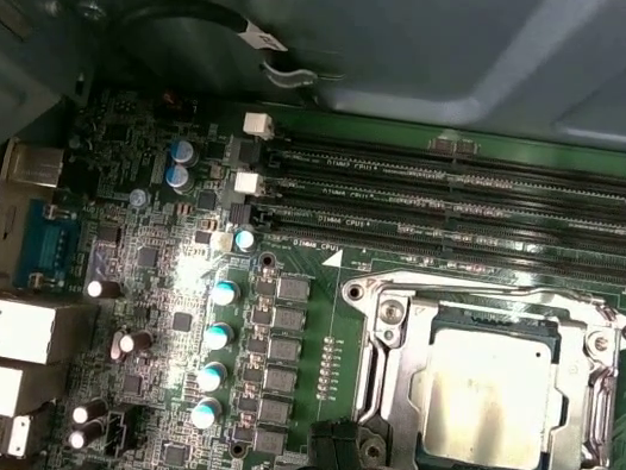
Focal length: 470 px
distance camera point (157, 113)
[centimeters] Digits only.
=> 17.3
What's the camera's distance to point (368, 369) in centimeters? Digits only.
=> 15.9
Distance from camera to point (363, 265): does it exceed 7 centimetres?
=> yes
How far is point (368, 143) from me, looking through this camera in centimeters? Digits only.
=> 17.0
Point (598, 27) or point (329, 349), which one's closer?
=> point (598, 27)
